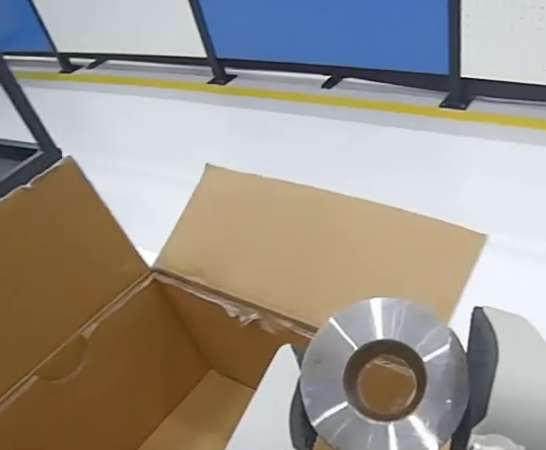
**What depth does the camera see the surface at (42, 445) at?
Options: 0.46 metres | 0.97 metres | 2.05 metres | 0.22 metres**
0.46 metres

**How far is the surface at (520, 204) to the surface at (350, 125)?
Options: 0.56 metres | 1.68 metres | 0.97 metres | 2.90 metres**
0.97 metres

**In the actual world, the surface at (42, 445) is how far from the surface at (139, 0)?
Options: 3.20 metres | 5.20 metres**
3.20 metres

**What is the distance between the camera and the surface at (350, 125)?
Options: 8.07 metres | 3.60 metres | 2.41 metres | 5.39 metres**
2.41 metres

